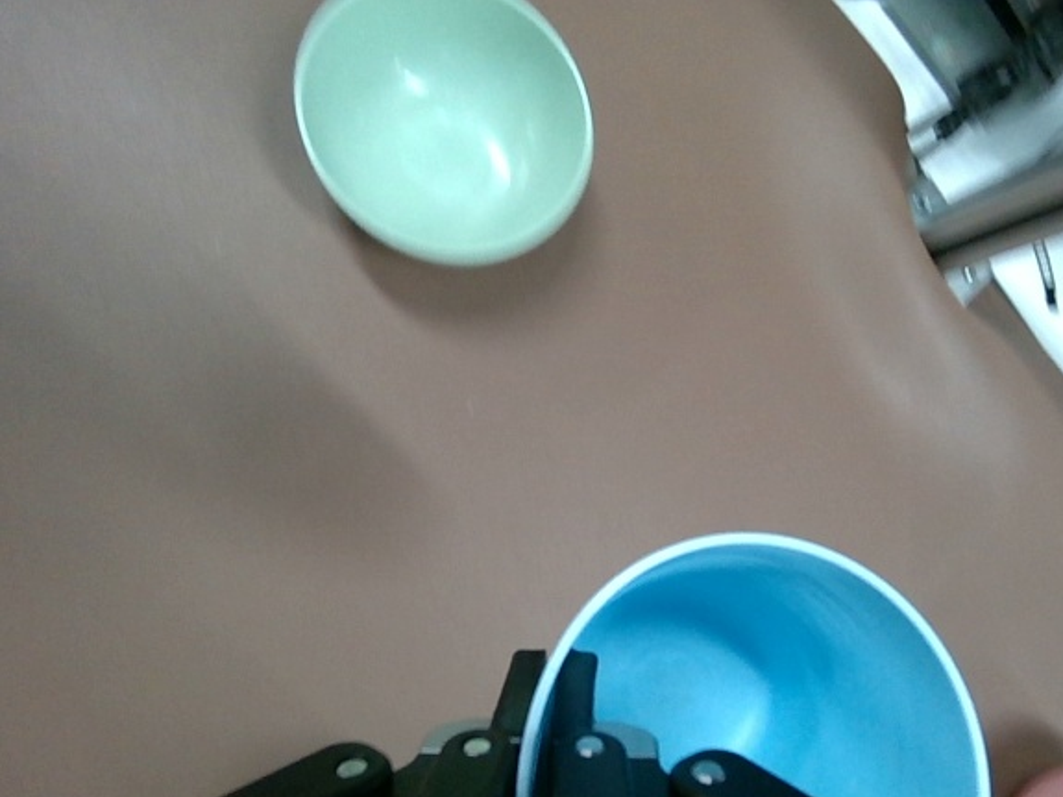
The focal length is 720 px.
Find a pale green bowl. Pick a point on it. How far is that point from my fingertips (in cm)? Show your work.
Where the fingertips would meet: pixel (552, 720), depth ~ 16.4 cm
Pale green bowl: pixel (446, 110), depth ~ 36.9 cm
Ahead = object depth - fingertip depth = 36.9 - 16.4 = 20.5 cm
Right of the fingertips ~ -6.8 cm
Down from the fingertips ~ -23.8 cm
Total distance = sqrt(ahead**2 + right**2 + down**2) = sqrt(20.5**2 + (-6.8)**2 + (-23.8)**2) = 32.1 cm
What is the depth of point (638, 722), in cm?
19.7
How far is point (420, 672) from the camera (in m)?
0.363
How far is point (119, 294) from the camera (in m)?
0.329
